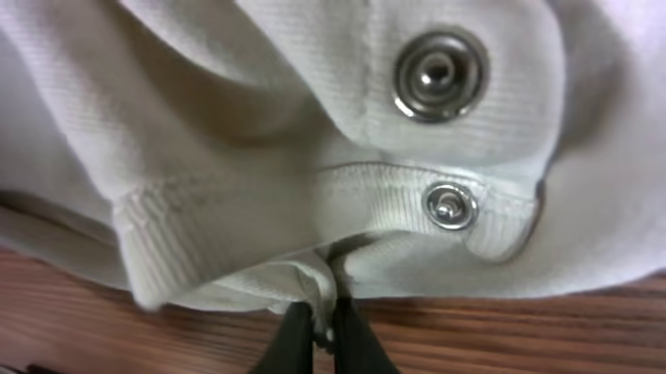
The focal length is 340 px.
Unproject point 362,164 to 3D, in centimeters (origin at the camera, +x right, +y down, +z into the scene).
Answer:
(0.7, -0.4, 7.1)

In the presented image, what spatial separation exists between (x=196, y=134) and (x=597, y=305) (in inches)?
3.67

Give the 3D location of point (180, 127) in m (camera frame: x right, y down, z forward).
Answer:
(-0.031, -0.012, 0.069)

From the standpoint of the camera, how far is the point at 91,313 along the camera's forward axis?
0.638 feet

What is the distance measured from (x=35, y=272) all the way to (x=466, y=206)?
22.2 cm

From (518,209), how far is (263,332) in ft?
0.356

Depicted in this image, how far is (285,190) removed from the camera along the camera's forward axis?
76 millimetres

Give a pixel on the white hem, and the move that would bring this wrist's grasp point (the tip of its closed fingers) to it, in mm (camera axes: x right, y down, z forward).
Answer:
(312,281), offset (-5, -8, -1)

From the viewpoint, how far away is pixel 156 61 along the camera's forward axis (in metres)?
0.067

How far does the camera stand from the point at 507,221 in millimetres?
64

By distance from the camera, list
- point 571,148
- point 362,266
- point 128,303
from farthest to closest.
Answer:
point 128,303 → point 362,266 → point 571,148

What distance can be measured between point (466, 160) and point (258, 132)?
0.137ft

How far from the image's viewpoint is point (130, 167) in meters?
0.065

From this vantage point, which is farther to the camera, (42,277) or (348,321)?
(42,277)

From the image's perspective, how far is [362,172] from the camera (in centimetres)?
7.1

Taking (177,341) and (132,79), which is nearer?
(132,79)

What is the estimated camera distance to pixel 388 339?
107 millimetres

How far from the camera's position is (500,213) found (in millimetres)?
64
